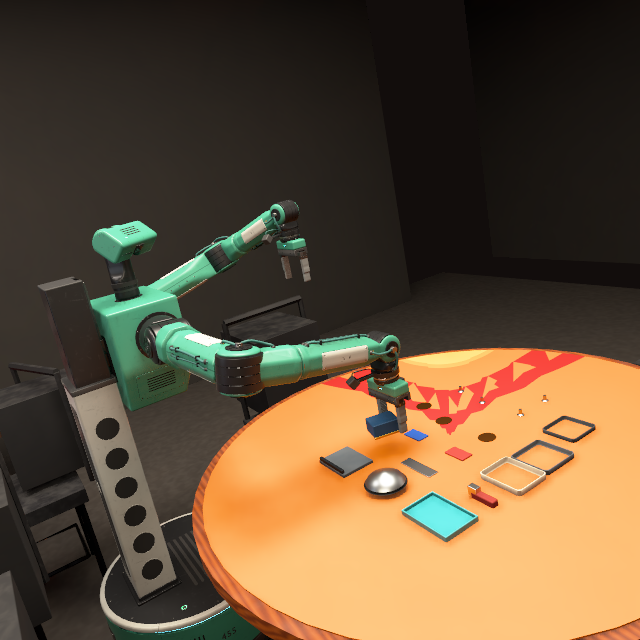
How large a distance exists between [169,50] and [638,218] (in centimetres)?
411.9

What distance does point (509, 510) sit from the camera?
1141 millimetres

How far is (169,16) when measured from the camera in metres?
3.966

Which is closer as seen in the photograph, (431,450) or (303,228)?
(431,450)

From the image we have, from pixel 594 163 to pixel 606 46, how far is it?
96.9 centimetres

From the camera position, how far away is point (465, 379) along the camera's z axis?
1.775 m

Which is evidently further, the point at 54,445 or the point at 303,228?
the point at 303,228

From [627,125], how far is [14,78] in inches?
185.35

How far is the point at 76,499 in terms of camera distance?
2095 millimetres

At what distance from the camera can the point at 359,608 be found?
97.3 centimetres

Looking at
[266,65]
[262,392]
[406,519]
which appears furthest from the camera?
[266,65]

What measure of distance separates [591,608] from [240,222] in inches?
153.46

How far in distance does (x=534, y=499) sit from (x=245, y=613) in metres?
0.604

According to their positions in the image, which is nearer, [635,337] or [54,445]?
[54,445]

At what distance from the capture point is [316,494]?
1327 mm

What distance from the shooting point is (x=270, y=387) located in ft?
7.424

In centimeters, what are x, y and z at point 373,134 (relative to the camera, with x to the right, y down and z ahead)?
(46.6, -161.6, 500.4)

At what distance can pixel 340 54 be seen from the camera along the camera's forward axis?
4726 mm

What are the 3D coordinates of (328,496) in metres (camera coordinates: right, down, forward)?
(0.019, 0.402, 1.310)

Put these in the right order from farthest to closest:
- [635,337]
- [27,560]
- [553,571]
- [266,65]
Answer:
[266,65] → [635,337] → [27,560] → [553,571]

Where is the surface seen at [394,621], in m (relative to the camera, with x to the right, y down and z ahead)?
(0.121, 0.489, 0.932)

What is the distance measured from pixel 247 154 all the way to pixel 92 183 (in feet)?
3.848

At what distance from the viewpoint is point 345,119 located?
190.24 inches
